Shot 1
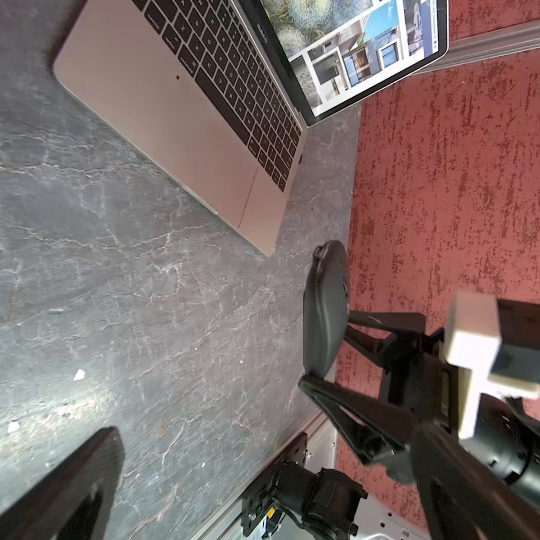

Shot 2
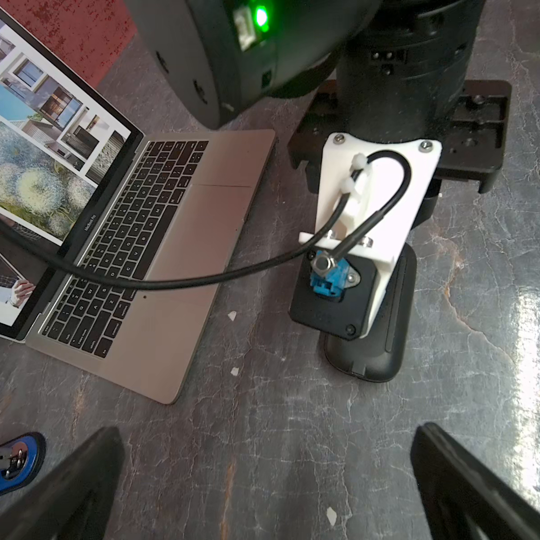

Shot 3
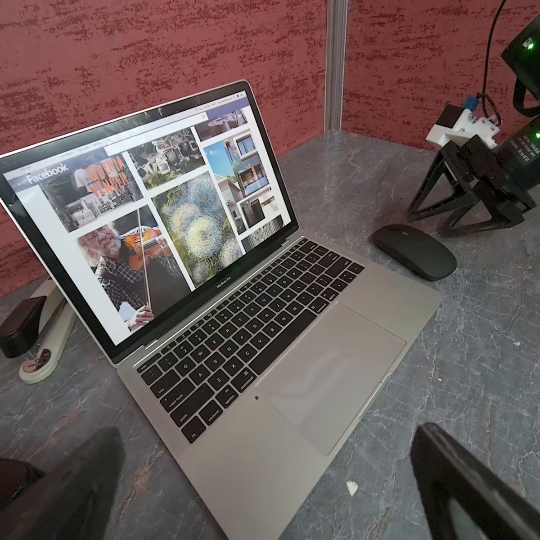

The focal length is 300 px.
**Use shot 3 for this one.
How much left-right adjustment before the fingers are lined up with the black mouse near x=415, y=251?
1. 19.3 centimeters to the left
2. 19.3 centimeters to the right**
2

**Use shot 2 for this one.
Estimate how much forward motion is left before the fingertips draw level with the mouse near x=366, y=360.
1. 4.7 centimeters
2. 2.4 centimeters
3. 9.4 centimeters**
3

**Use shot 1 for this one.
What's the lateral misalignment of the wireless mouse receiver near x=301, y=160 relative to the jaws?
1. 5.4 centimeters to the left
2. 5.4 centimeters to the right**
2

